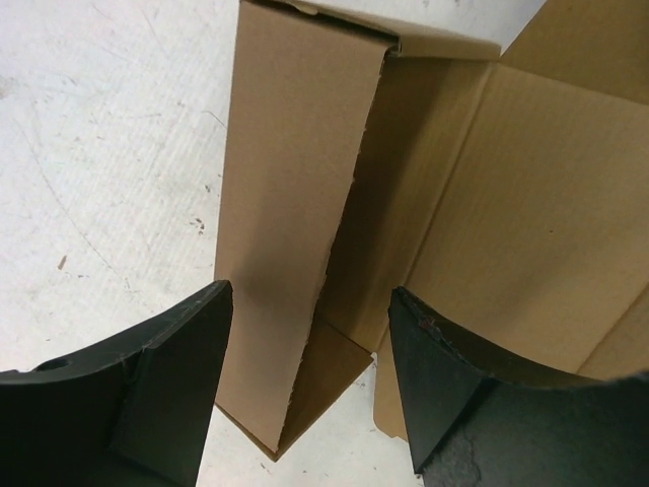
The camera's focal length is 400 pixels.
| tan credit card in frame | no |
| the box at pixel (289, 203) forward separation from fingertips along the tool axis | 9 mm |
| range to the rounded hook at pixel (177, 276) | no rounded hook in view |
